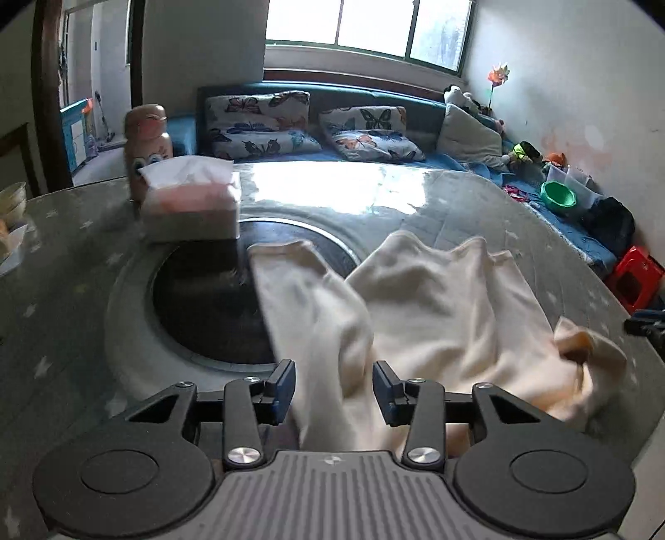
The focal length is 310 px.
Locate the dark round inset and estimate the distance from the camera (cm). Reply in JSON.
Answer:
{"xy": [207, 299], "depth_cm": 28.6}

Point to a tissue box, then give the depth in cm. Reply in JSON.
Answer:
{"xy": [191, 204], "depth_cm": 31.6}

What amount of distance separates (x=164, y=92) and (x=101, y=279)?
1.787 metres

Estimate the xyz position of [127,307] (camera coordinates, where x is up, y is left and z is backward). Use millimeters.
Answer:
(-14, 210, -259)

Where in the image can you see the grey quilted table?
(62,290)

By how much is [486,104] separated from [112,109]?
4310 millimetres

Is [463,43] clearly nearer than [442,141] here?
No

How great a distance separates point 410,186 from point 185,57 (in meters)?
1.730

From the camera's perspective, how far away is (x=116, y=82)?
7.866ft

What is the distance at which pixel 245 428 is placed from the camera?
7.2 cm

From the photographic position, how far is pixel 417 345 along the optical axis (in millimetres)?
251

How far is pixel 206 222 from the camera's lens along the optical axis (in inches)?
13.17

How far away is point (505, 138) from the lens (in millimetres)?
2168

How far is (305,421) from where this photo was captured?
19.0 cm

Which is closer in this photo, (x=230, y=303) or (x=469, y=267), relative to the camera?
(x=230, y=303)

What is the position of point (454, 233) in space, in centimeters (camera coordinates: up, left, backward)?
(9.2, -18.1, -44.6)

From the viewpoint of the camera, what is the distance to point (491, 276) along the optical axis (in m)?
0.353

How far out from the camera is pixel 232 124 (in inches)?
56.46

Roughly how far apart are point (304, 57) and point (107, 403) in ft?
8.725

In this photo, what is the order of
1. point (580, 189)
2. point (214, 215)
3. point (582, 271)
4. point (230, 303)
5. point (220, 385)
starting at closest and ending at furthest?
point (220, 385)
point (230, 303)
point (214, 215)
point (582, 271)
point (580, 189)
